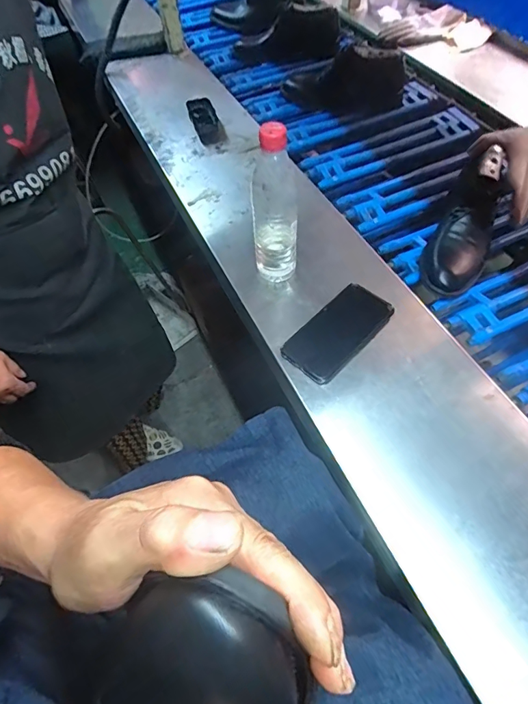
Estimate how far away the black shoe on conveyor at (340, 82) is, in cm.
98.5
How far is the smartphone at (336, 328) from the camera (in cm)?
59.8
